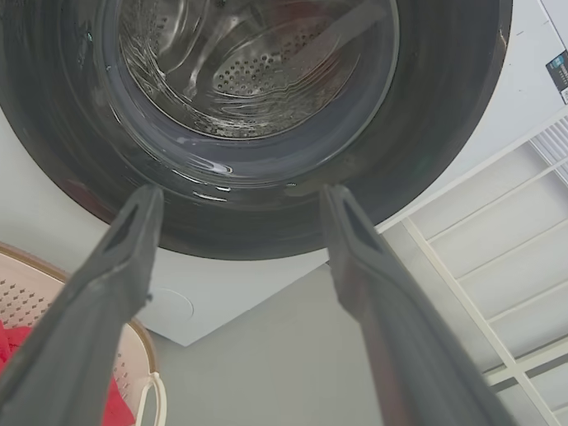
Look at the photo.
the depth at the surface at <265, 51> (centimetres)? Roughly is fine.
45 centimetres.
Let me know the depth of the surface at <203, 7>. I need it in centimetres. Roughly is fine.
41 centimetres.
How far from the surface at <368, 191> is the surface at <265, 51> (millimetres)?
204 millimetres.
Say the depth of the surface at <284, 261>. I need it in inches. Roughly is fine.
24 inches.
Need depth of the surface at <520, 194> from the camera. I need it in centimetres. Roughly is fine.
177 centimetres.
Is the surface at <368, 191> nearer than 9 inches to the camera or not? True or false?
False.
